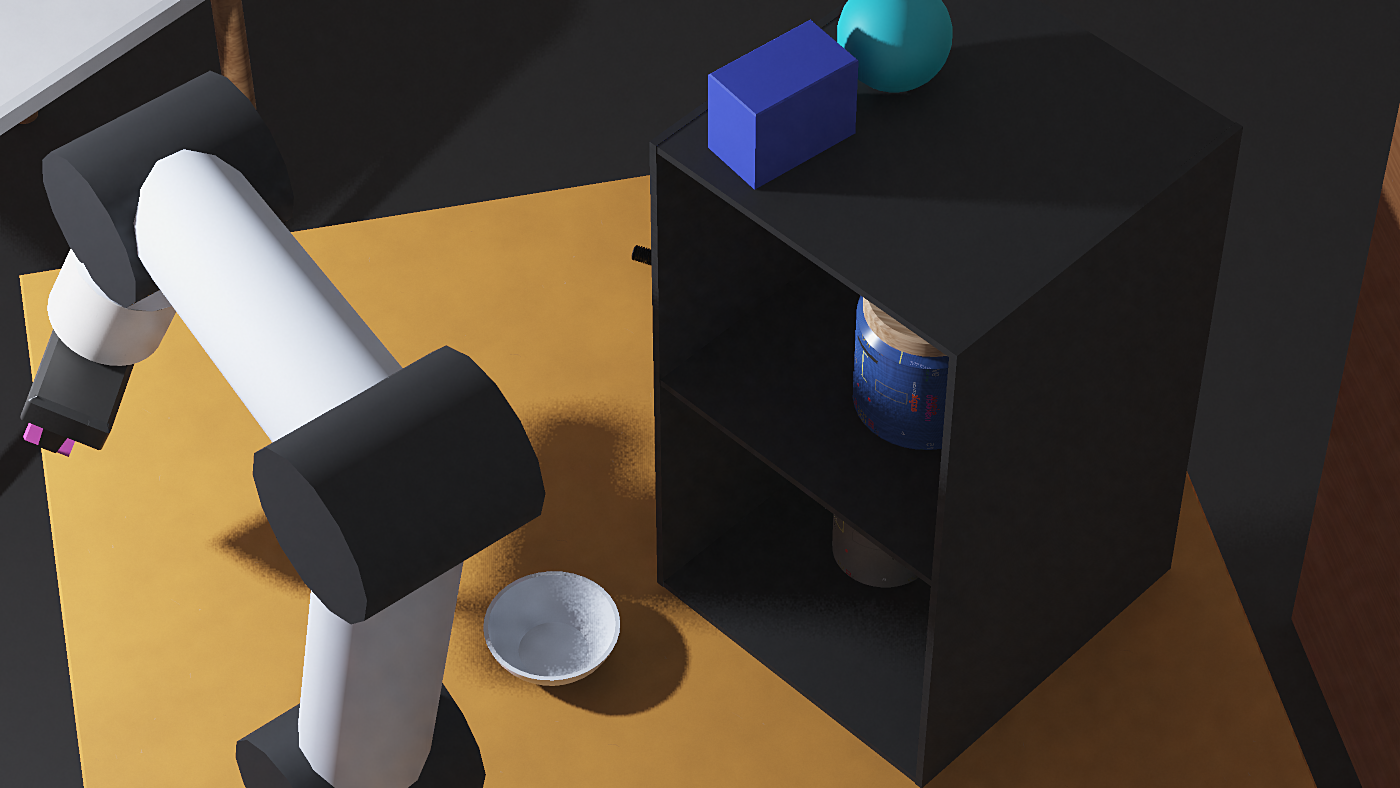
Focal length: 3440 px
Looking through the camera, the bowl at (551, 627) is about 7.4 ft away.
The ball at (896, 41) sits 6.4 ft from the camera.
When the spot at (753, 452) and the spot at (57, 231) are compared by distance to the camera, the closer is the spot at (753, 452).
